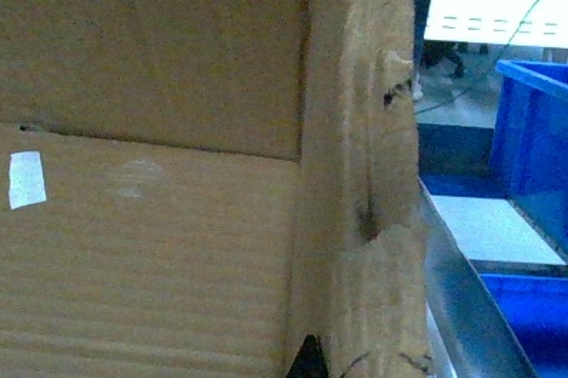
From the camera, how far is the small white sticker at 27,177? 27.9 cm.
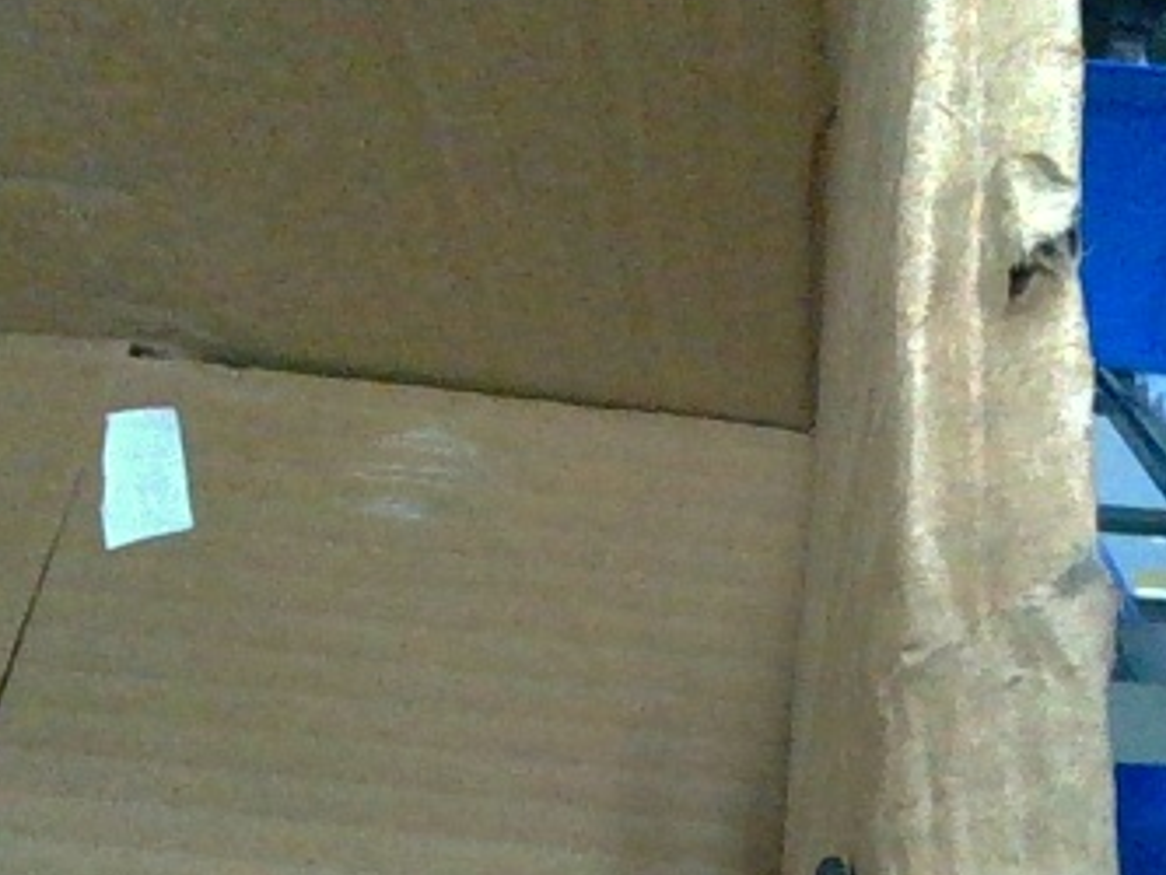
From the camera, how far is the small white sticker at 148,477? 29.0 cm.
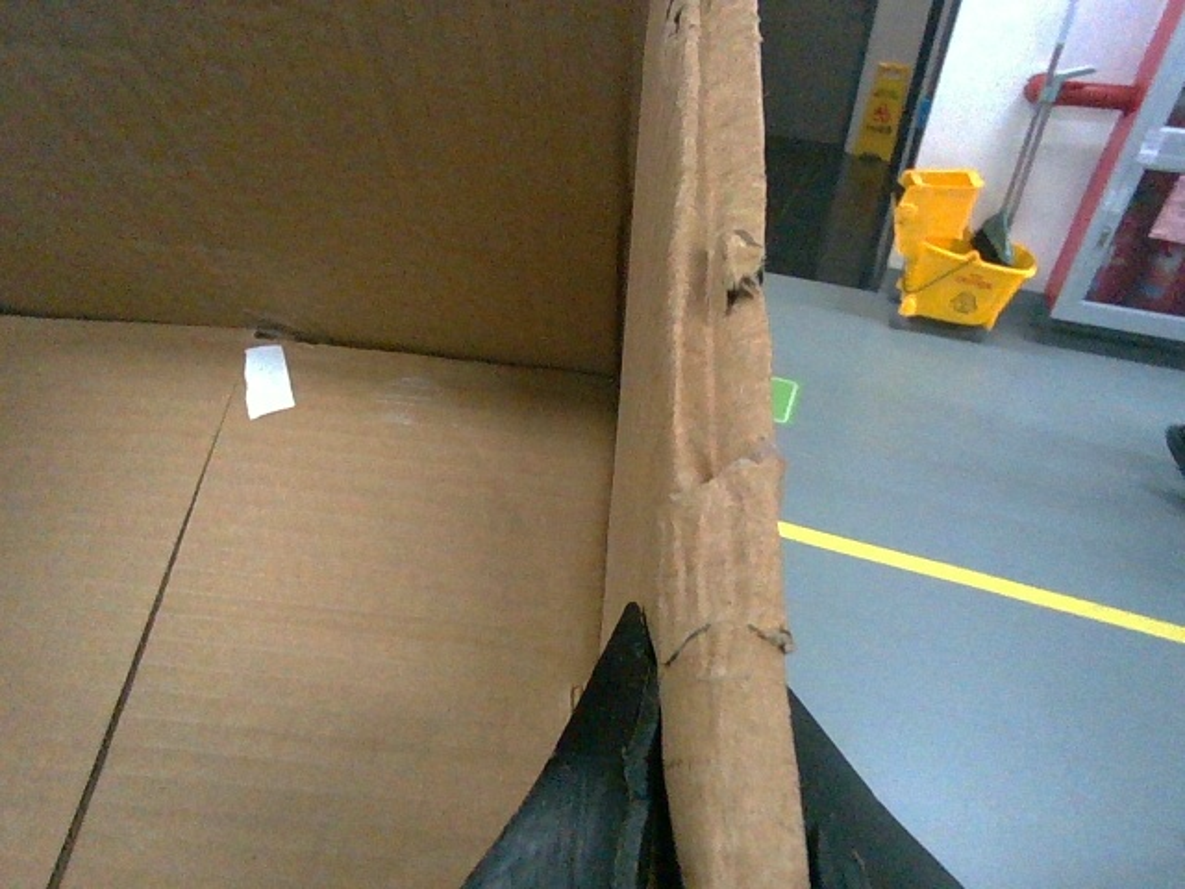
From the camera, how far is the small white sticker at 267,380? 28.7 cm.
